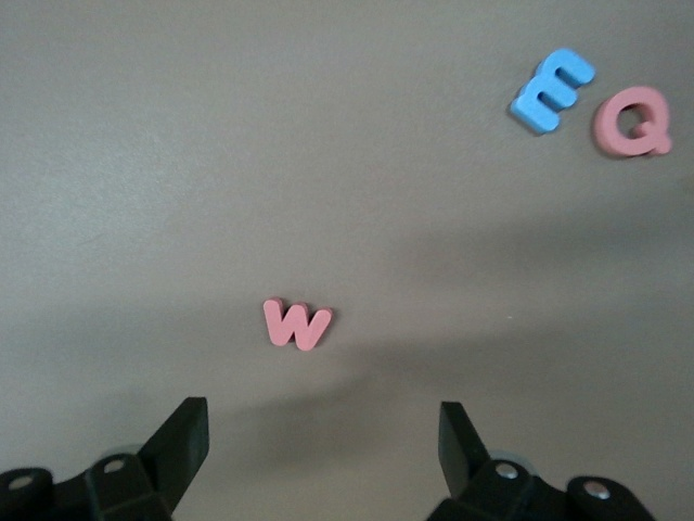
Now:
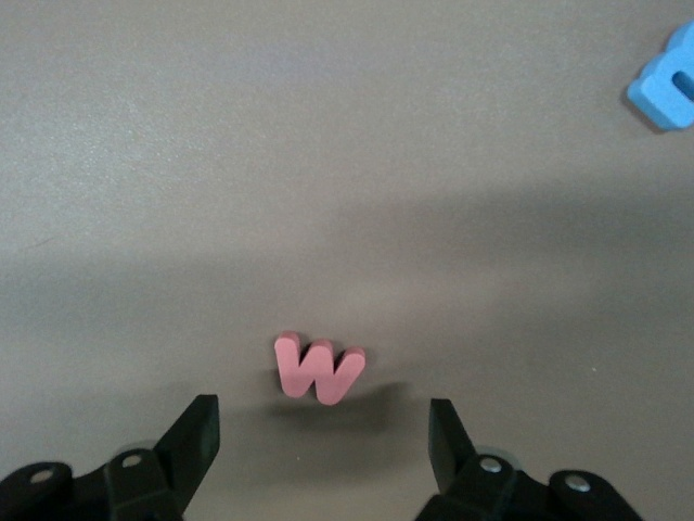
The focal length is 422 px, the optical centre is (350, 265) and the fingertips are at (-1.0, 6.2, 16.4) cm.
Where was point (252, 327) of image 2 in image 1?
[246, 294]
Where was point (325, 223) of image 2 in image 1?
[298, 214]
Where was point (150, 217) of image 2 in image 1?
[170, 216]
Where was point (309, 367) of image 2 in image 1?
[289, 322]
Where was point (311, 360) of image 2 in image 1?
[291, 317]
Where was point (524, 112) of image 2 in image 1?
[437, 125]
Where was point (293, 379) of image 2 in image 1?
[277, 331]
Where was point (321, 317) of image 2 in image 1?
[298, 285]
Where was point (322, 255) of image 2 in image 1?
[296, 238]
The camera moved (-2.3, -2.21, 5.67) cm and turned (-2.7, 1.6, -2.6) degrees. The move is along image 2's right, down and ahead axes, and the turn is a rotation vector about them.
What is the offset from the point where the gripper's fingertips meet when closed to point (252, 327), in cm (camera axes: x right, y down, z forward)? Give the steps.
Match in image 1: (246, 294)
Lens distortion: small
With the camera's turn undone = (246, 294) rotated by (2.7, -1.6, 2.6) degrees = (233, 269)
Parallax in y = 269 − 327 = -58 px
Pixels from centre = 269 − 265 = 4 px
Depth = (focal length × move down − pixels from centre × move ahead) / parallax = (422 × (-2.21) − 4 × 5.67) / (-58) = (-932.62 − 22.68) / (-58) = -955.3 / (-58) = 16.5 cm
Right of the camera = (x − centre x) × depth / focal length = (252 − 350) × 16.5 / 422 = -3.8 cm
Down from the camera = (y − centre y) × depth / focal length = (327 − 265) × 16.5 / 422 = 2.4 cm
From the fingertips = (right, down, depth) − fingertips = (-3.8, 2.4, 16.5) − (-1.0, 6.2, 16.4) = (-2.8, -3.8, 0.1) cm
Would the fingertips close on that exact spot? no
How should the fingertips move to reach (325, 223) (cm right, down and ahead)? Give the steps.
Match in image 1: (298, 214)
Lens distortion: small
With the camera's turn undone = (298, 214) rotated by (2.7, -1.6, 2.6) degrees = (288, 191)
Parallax in x = 288 − 325 = -37 px
Pixels from centre = 288 − 350 = -62 px
Depth = (focal length × move right − pixels from centre × move ahead) / parallax = (422 × (-2.3) − (-62) × 5.67) / (-37) = (-970.6 − (-351.54)) / (-37) = -619.06 / (-37) = 16.7 cm
Right of the camera = (x − centre x) × depth / focal length = (325 − 350) × 16.7 / 422 = -1.0 cm
Down from the camera = (y − centre y) × depth / focal length = (223 − 265) × 16.7 / 422 = -1.7 cm
From the fingertips = (right, down, depth) − fingertips = (-1.0, -1.7, 16.7) − (-1.0, 6.2, 16.4) = (0.0, -7.9, 0.3) cm
Would the fingertips close on that exact spot? no
